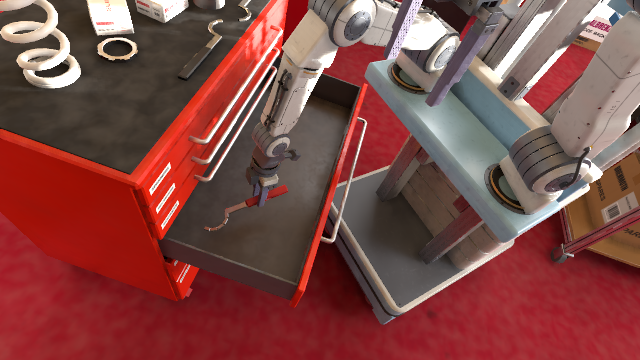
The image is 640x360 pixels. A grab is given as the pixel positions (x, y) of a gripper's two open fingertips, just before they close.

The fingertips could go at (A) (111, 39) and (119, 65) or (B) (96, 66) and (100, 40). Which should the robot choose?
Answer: A

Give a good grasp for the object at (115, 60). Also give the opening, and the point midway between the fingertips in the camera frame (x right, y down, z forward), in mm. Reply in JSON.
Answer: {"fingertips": [[94, 53], [140, 46]], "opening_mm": 90, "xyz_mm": [-431, -278, 734]}

